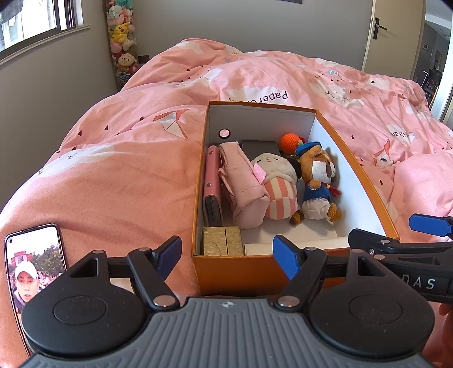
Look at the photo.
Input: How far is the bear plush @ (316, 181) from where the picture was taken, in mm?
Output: About 286 millimetres.
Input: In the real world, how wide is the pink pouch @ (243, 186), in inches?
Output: About 1.9 inches.
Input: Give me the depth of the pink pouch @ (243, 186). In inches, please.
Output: About 9.6 inches.
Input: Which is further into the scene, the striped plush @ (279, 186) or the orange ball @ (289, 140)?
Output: The orange ball.
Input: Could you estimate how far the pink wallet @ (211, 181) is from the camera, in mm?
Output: About 262 millimetres.
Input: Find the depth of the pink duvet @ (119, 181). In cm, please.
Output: About 24.8 centimetres.
